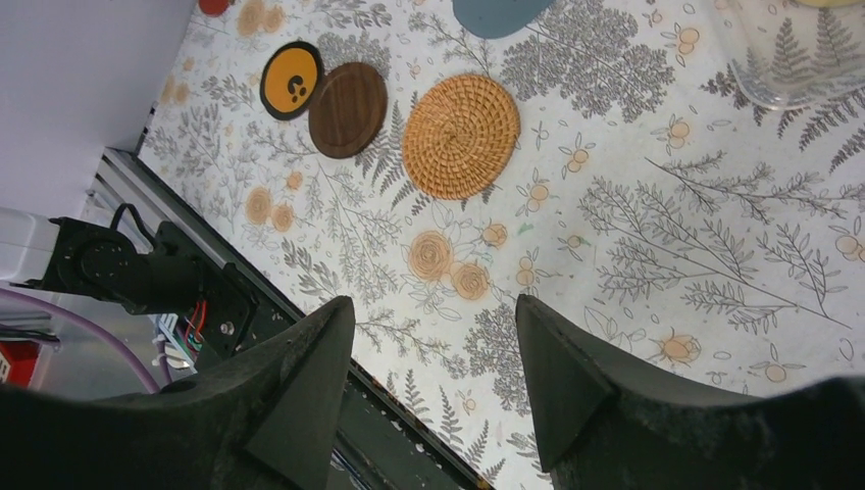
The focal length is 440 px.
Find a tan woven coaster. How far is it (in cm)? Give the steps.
Location: (463, 119)
Edges: (430, 194), (488, 78)
Apparent size = sqrt((488 - 430)^2 + (194 - 78)^2) = 130 px
True size ≈ 9.9 cm
Distance from the camera = focal length * true size / apparent size = 440 * 9.9 / 130 = 33.5 cm
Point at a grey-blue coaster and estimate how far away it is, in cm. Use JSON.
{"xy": [494, 19], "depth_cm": 34.2}
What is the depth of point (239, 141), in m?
0.48
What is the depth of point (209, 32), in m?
0.53
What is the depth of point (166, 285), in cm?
44.1
